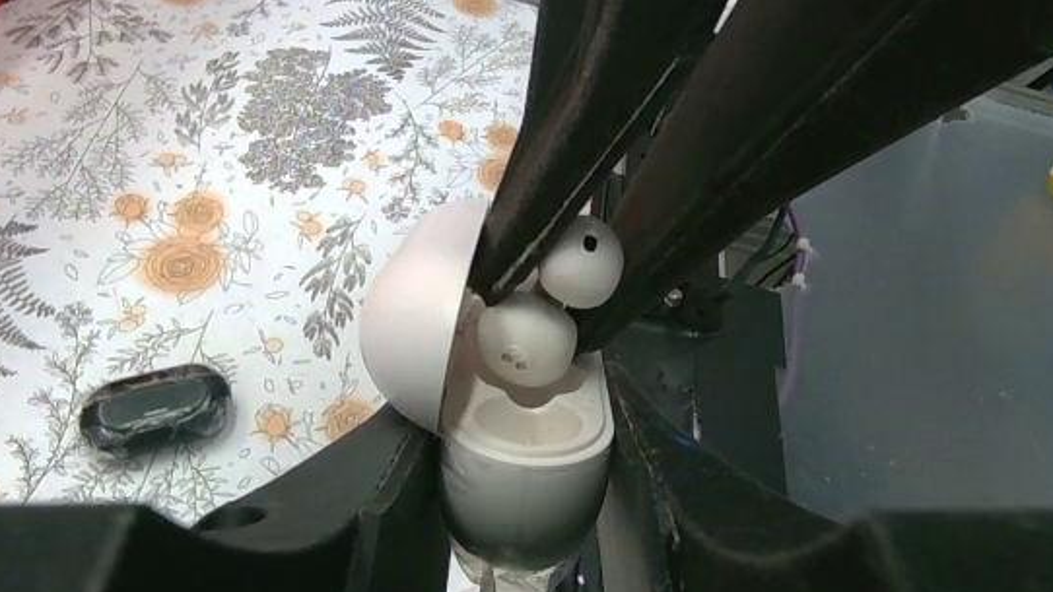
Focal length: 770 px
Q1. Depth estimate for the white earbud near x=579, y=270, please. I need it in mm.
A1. I'd say 106 mm.

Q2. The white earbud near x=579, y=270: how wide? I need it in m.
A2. It measures about 0.011 m.

